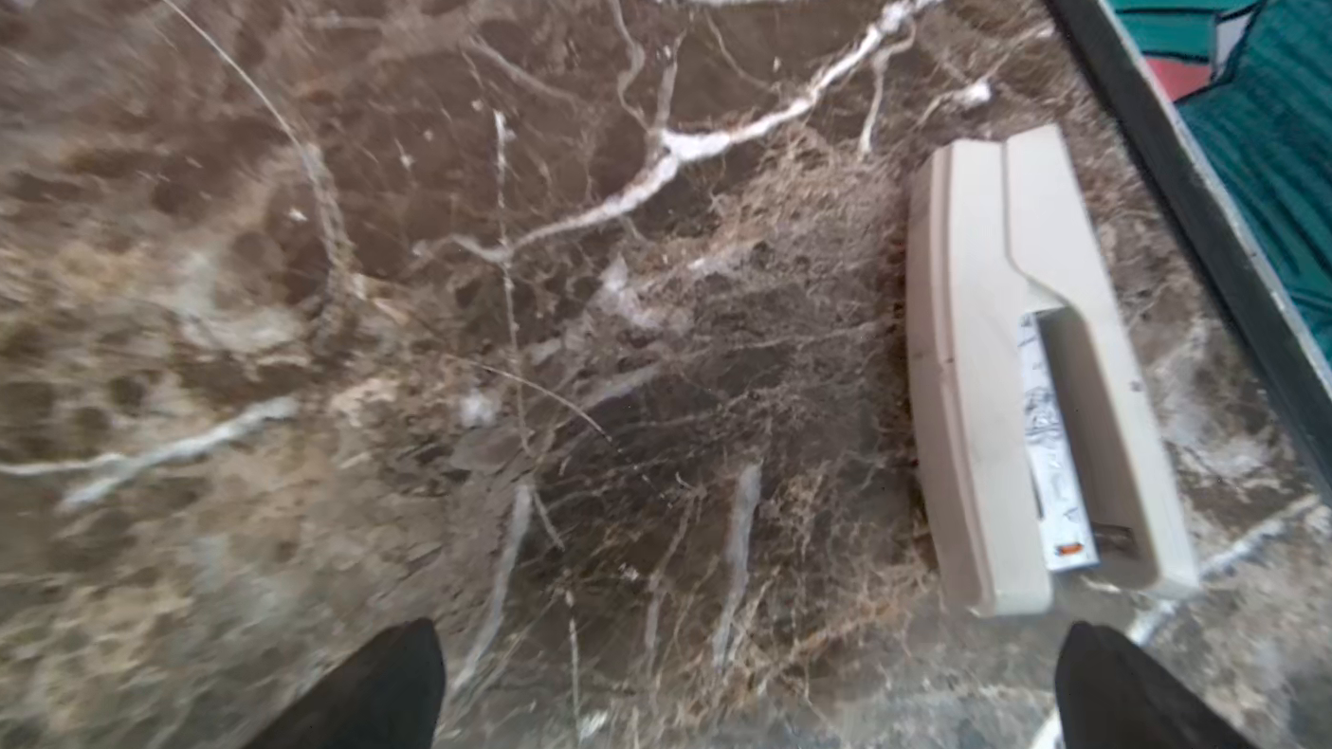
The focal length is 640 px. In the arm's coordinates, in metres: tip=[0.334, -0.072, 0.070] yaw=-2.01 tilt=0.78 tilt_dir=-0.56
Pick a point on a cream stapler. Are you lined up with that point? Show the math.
Cream stapler: pixel (1039, 370)
Going straight down, the gripper lands at: (716, 605)
Gap right in the picture ≈ 0.071 m
Gap up in the picture ≈ 0.049 m
Picture right, in the arm's axes = (cos(yaw), sin(yaw)) = (cos(-2.01), sin(-2.01)) = (-0.425, -0.905)
Picture up, in the arm's axes = (-sin(yaw), cos(yaw)) = (0.905, -0.425)
Move = gap right · picture right + gap up · picture up = 0.071 · (-0.425, -0.905) + 0.049 · (0.905, -0.425) = (0.014, -0.085) m
Goal = tip + move = (0.334, -0.072) + (0.014, -0.085) = (0.348, -0.157) m
Distance to move = √(0.014² + (-0.085)²) = 0.086 m
Lined up (within 0.02 m)? 0.086 ≥ 0.02, so no
